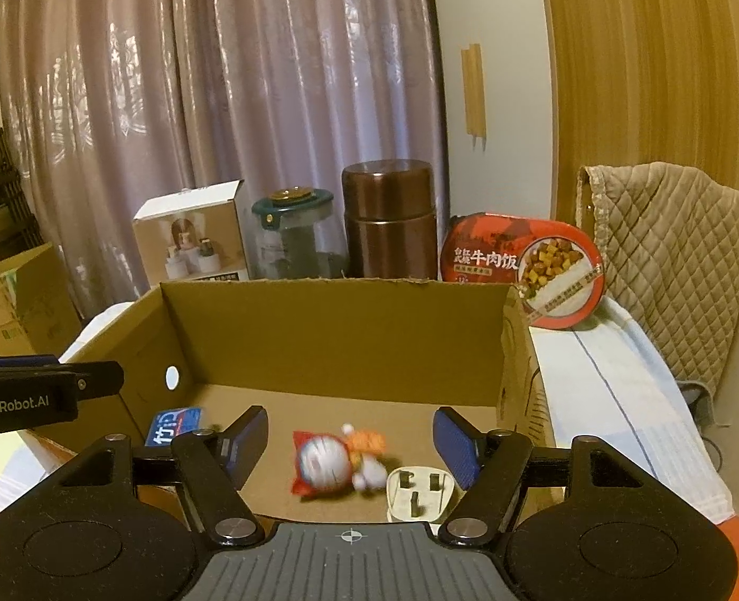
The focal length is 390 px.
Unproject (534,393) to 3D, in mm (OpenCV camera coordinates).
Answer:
(87, 47, 190)

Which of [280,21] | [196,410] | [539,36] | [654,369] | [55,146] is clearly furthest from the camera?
[55,146]

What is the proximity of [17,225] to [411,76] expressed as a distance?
5.839ft

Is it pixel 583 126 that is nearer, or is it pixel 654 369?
pixel 654 369

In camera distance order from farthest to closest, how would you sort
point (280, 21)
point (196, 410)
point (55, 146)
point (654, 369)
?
point (55, 146) > point (280, 21) > point (654, 369) > point (196, 410)

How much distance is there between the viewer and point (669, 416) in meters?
0.299

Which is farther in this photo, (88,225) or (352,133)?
(88,225)

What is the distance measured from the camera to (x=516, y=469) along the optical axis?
0.249 feet

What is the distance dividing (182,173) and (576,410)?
1.395m

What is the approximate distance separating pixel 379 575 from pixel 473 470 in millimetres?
55

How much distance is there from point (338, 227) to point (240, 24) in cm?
109.5

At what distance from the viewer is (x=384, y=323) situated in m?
0.328

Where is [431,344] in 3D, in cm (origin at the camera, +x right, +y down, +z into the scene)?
(5.2, 3.7, 32.9)

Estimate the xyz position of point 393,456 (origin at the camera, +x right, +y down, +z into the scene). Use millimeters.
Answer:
(21, 129, 312)

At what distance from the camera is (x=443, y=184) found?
129.9cm

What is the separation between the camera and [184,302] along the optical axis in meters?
0.359

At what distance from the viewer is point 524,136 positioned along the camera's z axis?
0.597 metres

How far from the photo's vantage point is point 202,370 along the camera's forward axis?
0.401 m

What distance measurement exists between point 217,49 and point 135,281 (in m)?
1.008

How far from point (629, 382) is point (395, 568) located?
0.412 metres

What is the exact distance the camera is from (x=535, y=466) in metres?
0.084

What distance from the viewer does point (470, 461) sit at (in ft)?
0.316

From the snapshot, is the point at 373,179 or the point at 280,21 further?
the point at 280,21
